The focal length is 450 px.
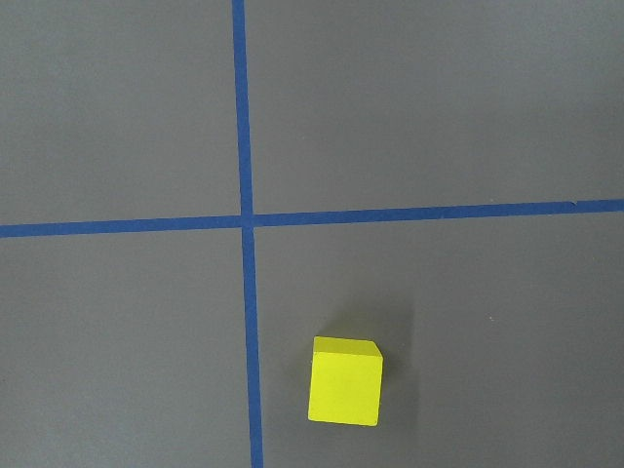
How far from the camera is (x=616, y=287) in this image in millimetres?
367

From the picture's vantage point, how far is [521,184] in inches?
14.44

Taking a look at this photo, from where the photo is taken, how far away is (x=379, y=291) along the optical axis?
0.37 m

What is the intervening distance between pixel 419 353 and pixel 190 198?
0.740 feet

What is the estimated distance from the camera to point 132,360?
0.37 metres

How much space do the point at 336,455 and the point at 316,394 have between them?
90 millimetres

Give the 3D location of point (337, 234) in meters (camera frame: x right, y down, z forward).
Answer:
(0.021, -0.001, 0.368)

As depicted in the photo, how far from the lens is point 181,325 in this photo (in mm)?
370

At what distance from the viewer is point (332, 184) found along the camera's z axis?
0.37 metres

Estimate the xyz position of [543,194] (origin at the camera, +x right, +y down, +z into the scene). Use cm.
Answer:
(18.8, -3.4, 36.7)

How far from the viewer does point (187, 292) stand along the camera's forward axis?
0.37m

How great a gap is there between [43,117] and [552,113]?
41.5cm

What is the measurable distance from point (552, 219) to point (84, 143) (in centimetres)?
38.6

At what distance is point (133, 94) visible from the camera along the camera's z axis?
36.9 centimetres

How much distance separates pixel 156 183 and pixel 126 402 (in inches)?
7.12

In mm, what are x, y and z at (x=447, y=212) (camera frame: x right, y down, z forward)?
(110, -19, 367)

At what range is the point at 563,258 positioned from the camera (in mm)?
367

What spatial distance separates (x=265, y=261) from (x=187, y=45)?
0.614 feet
